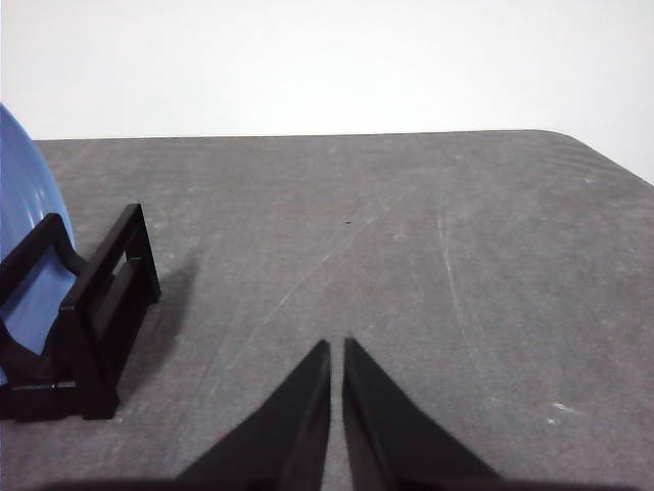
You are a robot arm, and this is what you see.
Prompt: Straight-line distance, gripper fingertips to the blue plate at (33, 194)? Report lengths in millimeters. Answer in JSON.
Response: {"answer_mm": 293}

